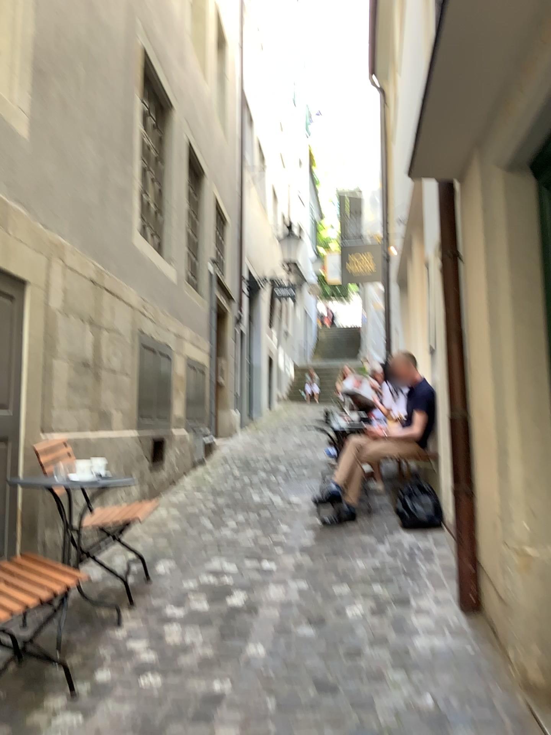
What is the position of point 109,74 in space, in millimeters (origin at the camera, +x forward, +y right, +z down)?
(4547, -1246, -2160)

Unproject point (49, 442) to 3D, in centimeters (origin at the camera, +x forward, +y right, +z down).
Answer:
(303, -113, 38)

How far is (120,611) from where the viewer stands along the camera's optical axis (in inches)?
126

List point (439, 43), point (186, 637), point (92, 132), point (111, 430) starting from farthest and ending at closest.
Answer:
point (111, 430) > point (92, 132) > point (186, 637) > point (439, 43)

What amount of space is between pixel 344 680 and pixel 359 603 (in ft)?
2.64

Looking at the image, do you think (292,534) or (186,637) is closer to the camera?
(186,637)

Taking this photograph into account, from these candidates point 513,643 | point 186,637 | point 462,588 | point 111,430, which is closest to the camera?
point 513,643

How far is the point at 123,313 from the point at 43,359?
148 centimetres

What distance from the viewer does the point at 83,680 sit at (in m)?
2.51

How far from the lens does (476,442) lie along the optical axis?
3.10m

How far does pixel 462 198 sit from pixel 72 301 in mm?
2463

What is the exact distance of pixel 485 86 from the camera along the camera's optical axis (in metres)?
2.35

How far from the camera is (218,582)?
369 centimetres

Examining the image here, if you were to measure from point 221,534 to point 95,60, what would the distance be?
11.7ft

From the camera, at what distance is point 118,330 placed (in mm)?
4812

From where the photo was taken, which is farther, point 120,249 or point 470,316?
point 120,249

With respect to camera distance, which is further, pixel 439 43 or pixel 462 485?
pixel 462 485

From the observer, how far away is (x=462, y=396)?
322 cm

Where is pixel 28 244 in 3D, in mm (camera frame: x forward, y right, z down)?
(3344, -1356, -663)

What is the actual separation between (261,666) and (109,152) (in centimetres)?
371

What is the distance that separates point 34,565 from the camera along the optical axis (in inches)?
105

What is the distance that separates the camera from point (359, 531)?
4.73 meters

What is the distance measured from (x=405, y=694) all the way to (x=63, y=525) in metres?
1.73
